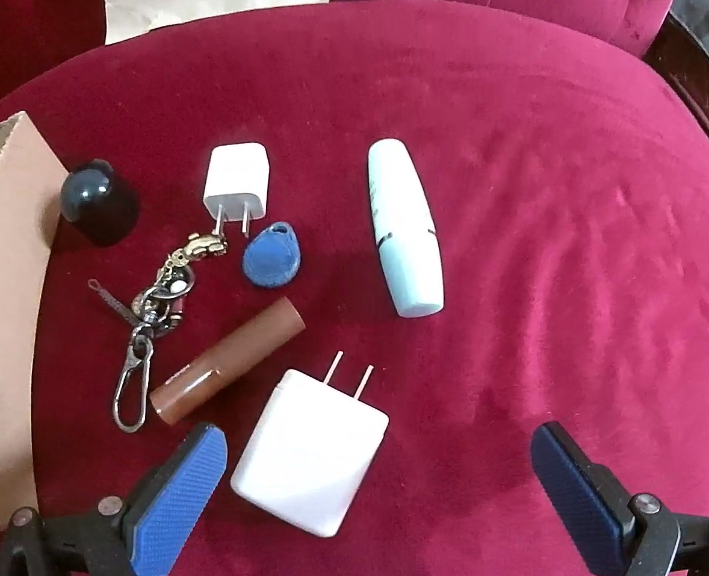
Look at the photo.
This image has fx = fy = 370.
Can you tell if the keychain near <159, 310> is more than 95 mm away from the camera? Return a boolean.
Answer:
true
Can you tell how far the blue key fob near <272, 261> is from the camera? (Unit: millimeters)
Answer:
about 164 mm
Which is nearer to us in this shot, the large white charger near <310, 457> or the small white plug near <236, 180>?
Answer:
the large white charger
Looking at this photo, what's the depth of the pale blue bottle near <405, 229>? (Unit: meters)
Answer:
about 0.152 m
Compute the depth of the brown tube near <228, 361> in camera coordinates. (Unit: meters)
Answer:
about 0.137 m
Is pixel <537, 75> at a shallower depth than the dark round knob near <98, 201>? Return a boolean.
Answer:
false
